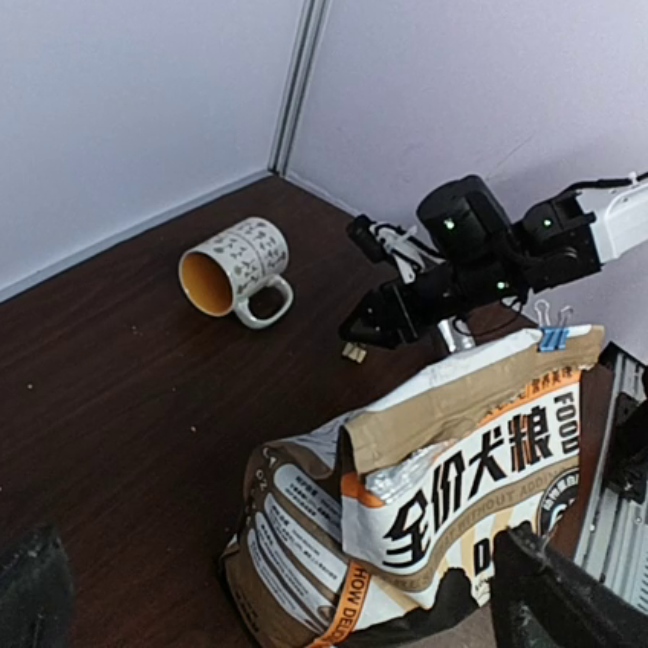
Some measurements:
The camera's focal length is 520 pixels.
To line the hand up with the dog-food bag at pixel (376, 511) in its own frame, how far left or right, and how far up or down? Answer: Right 1.7 in; down 3.6 in.
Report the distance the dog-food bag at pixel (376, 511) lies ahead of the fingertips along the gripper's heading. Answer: 3.8 in.
